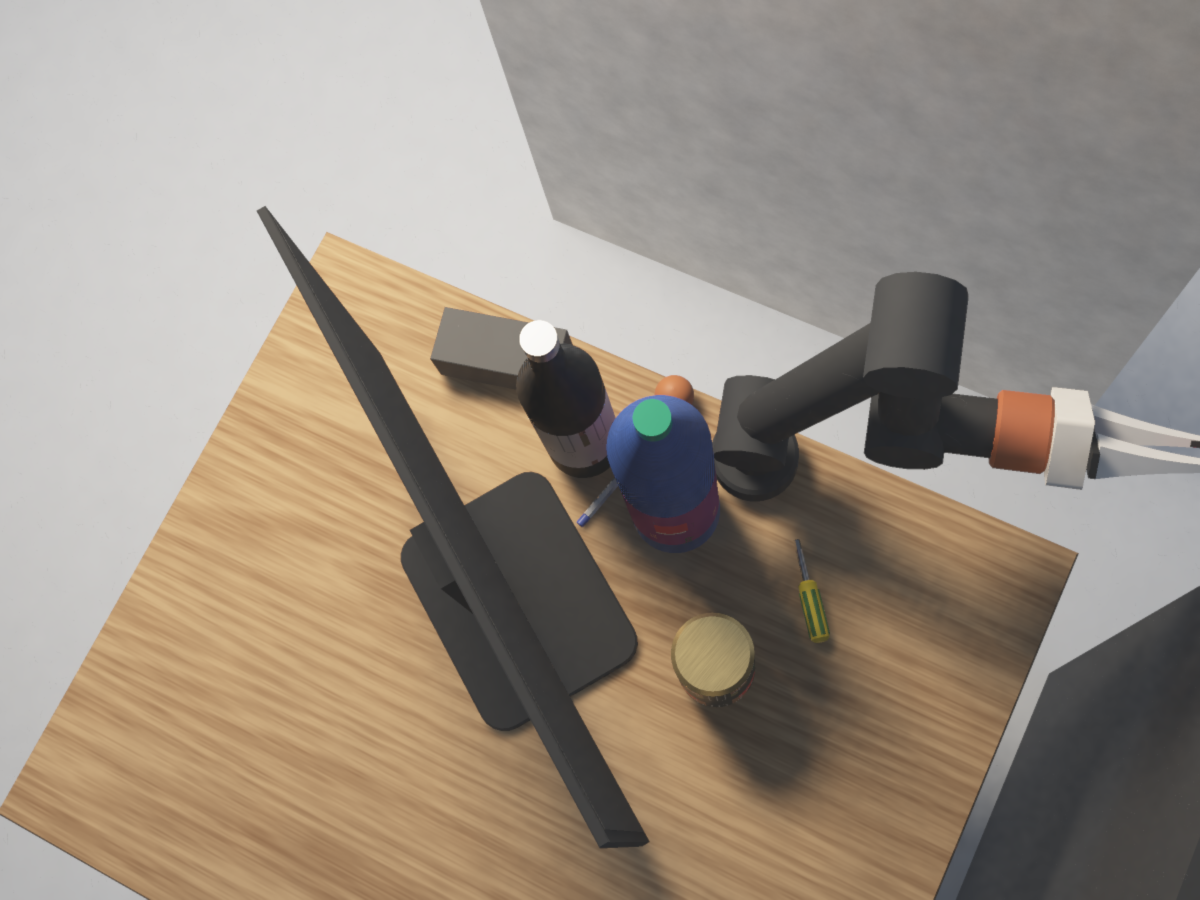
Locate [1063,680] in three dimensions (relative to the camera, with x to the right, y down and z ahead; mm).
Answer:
(601, 299, 1778)

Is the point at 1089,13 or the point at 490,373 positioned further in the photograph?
the point at 490,373

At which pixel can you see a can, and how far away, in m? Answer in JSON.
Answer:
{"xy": [714, 659], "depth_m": 1.208}

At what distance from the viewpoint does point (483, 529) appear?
136.9 centimetres

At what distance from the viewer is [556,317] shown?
2.16 metres

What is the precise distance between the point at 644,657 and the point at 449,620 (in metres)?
0.20

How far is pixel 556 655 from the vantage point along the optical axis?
1.33 metres

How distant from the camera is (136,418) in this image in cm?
219.3

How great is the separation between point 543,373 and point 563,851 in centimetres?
46.3

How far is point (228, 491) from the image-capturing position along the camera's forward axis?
4.662 ft

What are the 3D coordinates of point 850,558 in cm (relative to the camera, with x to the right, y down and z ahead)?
(24.3, 10.5, 132.9)

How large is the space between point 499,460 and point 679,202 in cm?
65.8

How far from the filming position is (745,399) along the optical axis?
48.00 inches

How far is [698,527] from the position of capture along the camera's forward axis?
1.27 metres

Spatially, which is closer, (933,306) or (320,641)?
(933,306)

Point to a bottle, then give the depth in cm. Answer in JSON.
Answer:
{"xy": [666, 472], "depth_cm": 110.8}

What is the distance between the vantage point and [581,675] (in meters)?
1.32

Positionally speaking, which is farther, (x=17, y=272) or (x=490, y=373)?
(x=17, y=272)

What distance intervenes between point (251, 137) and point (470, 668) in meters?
1.31
